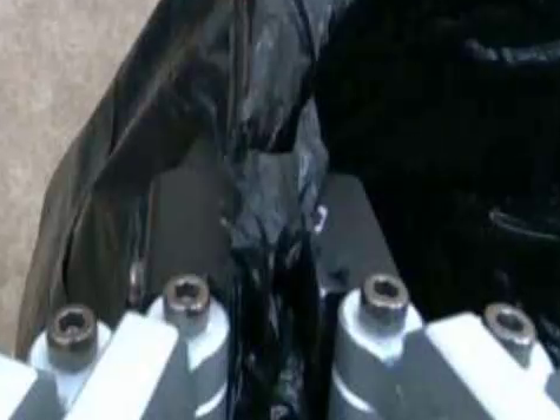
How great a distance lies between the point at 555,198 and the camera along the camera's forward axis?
0.247 metres

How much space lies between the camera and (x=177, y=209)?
0.089 meters

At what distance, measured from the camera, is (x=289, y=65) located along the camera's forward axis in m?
0.102

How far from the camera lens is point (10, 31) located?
595mm

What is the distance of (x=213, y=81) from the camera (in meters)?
0.098

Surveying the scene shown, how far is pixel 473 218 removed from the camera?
10.24 inches

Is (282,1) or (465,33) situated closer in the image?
(282,1)

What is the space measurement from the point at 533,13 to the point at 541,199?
6.6 centimetres

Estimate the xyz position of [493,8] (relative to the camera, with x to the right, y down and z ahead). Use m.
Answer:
(0.072, -0.052, 0.206)

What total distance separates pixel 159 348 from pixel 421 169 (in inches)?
7.86

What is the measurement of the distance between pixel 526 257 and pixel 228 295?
0.207 metres

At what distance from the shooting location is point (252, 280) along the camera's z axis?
8.7cm

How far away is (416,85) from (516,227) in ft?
0.225

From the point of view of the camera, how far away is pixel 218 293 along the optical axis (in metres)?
0.080

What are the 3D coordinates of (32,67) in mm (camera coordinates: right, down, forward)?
(-269, -116, 592)

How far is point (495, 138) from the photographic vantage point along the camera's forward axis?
24.0 cm

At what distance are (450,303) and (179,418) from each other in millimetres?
213

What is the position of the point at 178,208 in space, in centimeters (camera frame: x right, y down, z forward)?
(-1.6, 0.0, 8.9)

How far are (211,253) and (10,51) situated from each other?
58.9 cm
